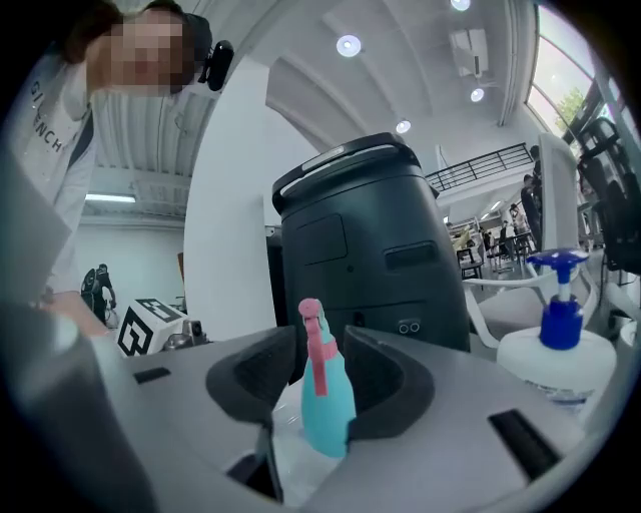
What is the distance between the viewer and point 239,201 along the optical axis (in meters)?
0.427

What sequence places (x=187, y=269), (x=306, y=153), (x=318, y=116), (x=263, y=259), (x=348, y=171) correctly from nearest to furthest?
(x=187, y=269) → (x=348, y=171) → (x=263, y=259) → (x=306, y=153) → (x=318, y=116)

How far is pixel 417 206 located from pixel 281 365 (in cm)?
40.2

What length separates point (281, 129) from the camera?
2.100m

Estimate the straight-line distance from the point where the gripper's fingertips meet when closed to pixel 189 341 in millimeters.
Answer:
174

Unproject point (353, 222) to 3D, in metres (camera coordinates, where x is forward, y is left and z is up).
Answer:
(0.379, -0.085, 0.080)

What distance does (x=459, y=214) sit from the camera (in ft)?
12.208

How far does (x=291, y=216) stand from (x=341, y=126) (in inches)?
198.59

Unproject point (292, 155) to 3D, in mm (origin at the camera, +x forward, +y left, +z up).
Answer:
(2149, 433, 1574)

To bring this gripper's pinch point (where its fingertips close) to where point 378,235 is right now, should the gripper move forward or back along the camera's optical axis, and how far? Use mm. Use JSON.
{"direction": "forward", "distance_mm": 241}

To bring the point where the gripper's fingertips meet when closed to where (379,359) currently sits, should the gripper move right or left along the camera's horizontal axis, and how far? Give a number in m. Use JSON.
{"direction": "right", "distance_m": 0.036}

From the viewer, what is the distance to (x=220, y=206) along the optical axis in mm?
379

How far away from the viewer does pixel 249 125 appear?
499 millimetres

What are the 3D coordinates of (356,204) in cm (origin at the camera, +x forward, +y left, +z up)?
(38.0, -9.4, 12.9)

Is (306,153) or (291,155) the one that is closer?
(291,155)

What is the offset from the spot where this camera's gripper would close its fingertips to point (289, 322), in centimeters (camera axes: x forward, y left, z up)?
(35.8, 9.2, -17.0)

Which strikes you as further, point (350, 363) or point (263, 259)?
point (263, 259)

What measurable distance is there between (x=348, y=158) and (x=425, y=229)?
11.55 inches

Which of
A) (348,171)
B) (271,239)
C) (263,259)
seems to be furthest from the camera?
(271,239)

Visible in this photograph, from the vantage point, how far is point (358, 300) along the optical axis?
35.4 cm

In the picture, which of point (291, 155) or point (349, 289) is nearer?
point (349, 289)

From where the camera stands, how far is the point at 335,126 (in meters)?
3.778

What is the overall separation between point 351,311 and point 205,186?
1.718 ft

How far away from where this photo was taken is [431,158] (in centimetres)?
386.5

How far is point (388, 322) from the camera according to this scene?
31.6 cm

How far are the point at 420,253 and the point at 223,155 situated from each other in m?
0.645

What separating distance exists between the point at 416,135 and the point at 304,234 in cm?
564.2
